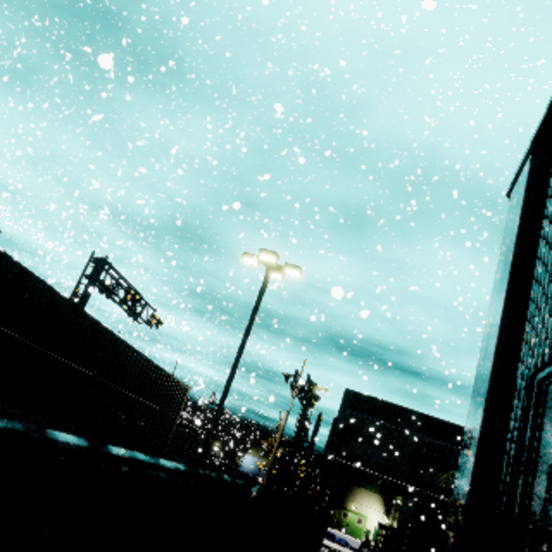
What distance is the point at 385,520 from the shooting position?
63.7 metres

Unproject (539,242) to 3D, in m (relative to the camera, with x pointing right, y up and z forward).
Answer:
(2.54, 0.36, 5.62)

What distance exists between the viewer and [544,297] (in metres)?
4.90

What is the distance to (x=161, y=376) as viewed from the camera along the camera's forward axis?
1607cm

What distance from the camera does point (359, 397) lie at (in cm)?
6860

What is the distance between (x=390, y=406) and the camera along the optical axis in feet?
223

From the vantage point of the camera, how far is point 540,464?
4.35 m

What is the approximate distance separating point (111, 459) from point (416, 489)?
67728mm

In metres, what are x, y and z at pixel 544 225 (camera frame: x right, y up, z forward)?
(2.59, 0.53, 5.62)

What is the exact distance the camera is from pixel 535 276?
17.9 feet

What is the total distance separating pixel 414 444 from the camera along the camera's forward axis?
6615 centimetres

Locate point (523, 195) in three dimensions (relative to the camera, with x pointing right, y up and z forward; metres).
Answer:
(2.52, 0.86, 5.87)

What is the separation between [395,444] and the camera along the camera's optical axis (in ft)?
218
